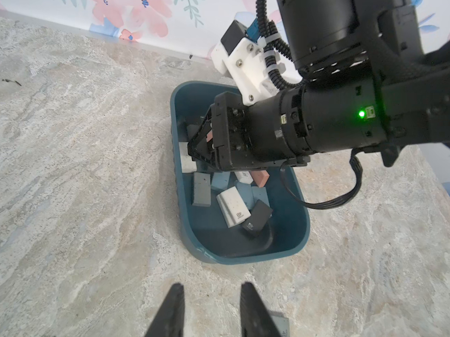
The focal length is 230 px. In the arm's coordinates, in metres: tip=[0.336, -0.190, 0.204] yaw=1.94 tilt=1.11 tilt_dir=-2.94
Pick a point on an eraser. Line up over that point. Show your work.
Eraser: at (201, 178)
Going straight down, the gripper lands at: (154, 316)
Error right in the image ≈ 0.040 m
Error up in the image ≈ 0.153 m
Image right, in the arm's axes = (cos(yaw), sin(yaw)) = (cos(1.94), sin(1.94)) = (-0.361, 0.933)
Image up, in the arm's axes = (-sin(yaw), cos(yaw)) = (-0.933, -0.361)
Move = error right × image right + error up × image up = 0.040 × (-0.361, 0.933) + 0.153 × (-0.933, -0.361) = (-0.157, -0.018) m
Target = tip + move = (0.336, -0.190) + (-0.157, -0.018) = (0.179, -0.208) m
Distance to move = √((-0.157)² + (-0.018)²) = 0.158 m
Already lined up (within 0.02 m)? 0.158 ≥ 0.02, so no
